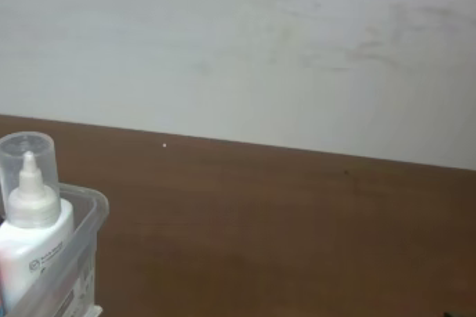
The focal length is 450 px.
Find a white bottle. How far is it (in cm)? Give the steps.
Pixel: (36, 230)
Opposite edges: (4, 306), (50, 189)
Size in the image = √((50 − 4)² + (306 − 189)²) = 126 px
Physical size ≈ 7.3 cm
Distance from the camera = focal length × physical size / size in the image = 450 × 7.3 / 126 = 26.1 cm
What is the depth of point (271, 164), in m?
0.572
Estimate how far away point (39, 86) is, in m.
0.645
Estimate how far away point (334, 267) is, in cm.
39.6
